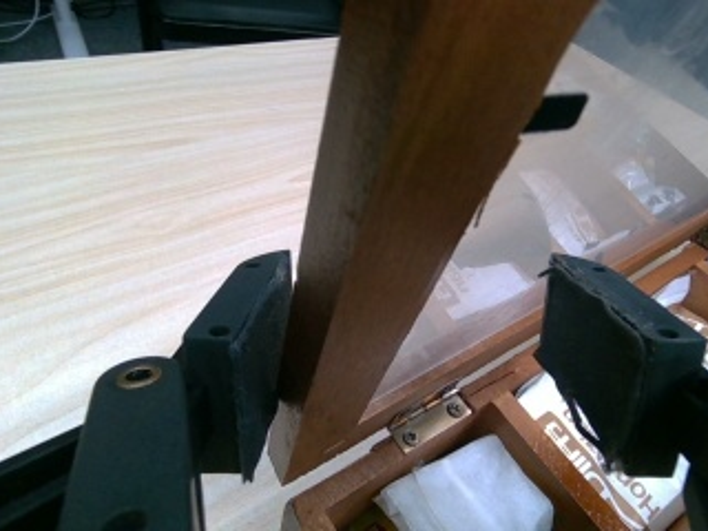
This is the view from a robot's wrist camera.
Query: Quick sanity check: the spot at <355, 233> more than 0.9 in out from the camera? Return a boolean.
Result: true
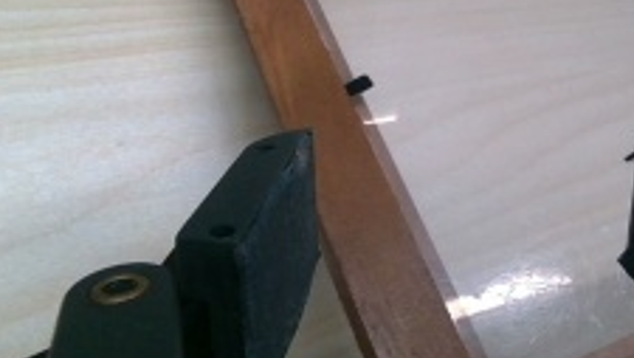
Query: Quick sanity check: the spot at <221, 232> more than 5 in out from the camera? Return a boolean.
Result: false
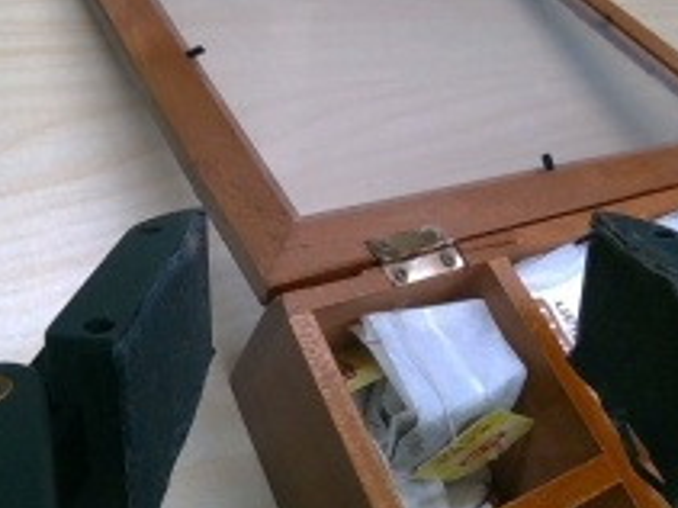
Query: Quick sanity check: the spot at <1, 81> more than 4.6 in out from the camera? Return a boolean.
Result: true
